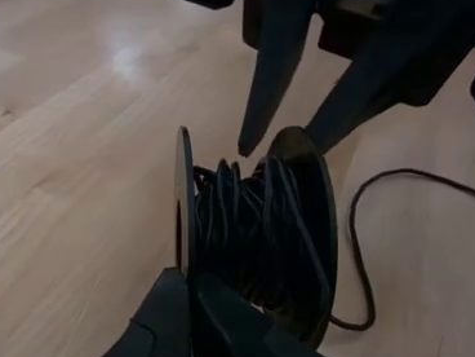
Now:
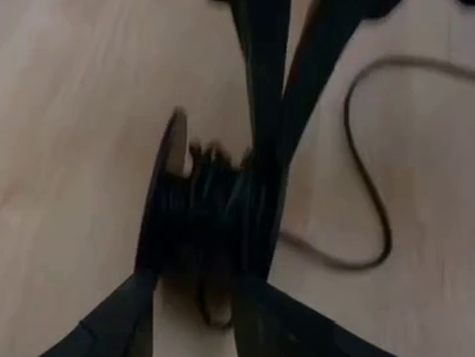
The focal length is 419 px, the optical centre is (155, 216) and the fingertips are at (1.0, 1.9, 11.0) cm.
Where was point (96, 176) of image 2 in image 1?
[126, 186]
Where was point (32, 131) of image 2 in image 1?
[85, 139]
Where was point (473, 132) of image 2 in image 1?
out of view
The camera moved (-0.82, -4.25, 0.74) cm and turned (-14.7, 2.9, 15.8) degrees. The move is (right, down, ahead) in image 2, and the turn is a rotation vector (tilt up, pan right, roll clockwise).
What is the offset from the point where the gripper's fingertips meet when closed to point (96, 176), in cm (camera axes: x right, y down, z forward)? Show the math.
Match in image 1: (126, 186)
Lens distortion: small
With the camera's turn undone = (126, 186) rotated by (14.7, -2.9, -15.8) degrees = (80, 87)
Shift in y = 87 - 176 = -89 px
Pixels from centre = 87 - 216 = -129 px
Depth = (focal length * move down - pixels from centre * move ahead) / shift = (419 * (-4.25) - (-129) * 0.74) / (-89) = (-1780.75 - (-95.46)) / (-89) = -1685.29 / (-89) = 18.9 cm
Right of the camera = (x - centre x) * depth / focal length = (96 - 155) * 18.9 / 419 = -2.7 cm
Down from the camera = (y - centre y) * depth / focal length = (176 - 216) * 18.9 / 419 = -1.8 cm
From the fingertips = (right, down, depth) - fingertips = (-2.7, -1.8, 18.9) - (1.0, 1.9, 11.0) = (-3.7, -3.7, 7.9) cm
If I closed now, would that point be between the fingertips? no
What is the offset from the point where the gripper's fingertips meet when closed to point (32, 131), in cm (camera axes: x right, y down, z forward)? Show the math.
Match in image 1: (85, 139)
Lens distortion: small
With the camera's turn undone = (85, 139) rotated by (14.7, -2.9, -15.8) degrees = (21, 48)
Shift in y = 48 - 131 = -83 px
Pixels from centre = 48 - 216 = -168 px
Depth = (focal length * move down - pixels from centre * move ahead) / shift = (419 * (-4.25) - (-168) * 0.74) / (-83) = (-1780.75 - (-124.32)) / (-83) = -1656.43 / (-83) = 20.0 cm
Right of the camera = (x - centre x) * depth / focal length = (32 - 155) * 20.0 / 419 = -5.9 cm
Down from the camera = (y - centre y) * depth / focal length = (131 - 216) * 20.0 / 419 = -4.1 cm
From the fingertips = (right, down, depth) - fingertips = (-5.9, -4.1, 20.0) - (1.0, 1.9, 11.0) = (-6.9, -6.0, 9.0) cm
If I closed now, would that point be between the fingertips? no
